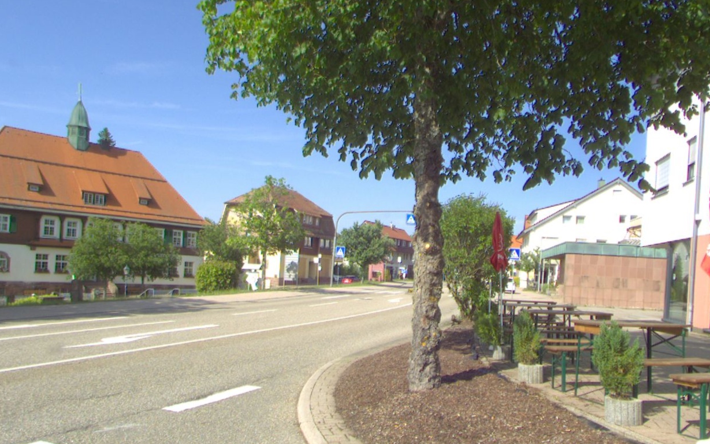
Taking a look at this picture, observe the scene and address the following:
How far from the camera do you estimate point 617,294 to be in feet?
104

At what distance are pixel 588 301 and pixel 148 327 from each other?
85.0 feet

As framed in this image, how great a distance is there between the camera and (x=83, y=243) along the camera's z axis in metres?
51.6

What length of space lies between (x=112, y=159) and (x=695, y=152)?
64.5m

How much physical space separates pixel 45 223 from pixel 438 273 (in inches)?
2404

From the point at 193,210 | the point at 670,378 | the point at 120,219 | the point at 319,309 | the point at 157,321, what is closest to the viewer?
the point at 670,378

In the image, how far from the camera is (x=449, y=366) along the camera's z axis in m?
7.93

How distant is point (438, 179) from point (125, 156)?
70.1 meters

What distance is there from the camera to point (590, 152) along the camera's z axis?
822cm

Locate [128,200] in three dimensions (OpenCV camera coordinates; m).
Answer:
(-26.20, -2.32, 65.37)

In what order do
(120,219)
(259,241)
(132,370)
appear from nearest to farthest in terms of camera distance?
(132,370) < (259,241) < (120,219)

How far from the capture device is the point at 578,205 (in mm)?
65867

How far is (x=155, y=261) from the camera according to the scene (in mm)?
54460

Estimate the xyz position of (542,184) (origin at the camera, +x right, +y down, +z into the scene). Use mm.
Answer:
(2394, -451, 7379)

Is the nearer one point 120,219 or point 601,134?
point 601,134

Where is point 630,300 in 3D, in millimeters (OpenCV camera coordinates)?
(15250, 4205, 31548)

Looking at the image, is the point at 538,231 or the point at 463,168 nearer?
the point at 463,168

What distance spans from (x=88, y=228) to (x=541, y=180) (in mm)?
62028

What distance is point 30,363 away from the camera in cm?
861

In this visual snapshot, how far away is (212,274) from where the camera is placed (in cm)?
3403

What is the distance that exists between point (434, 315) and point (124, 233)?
53.9 meters

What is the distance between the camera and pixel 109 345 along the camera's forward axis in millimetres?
10648

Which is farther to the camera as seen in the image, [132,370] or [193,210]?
[193,210]
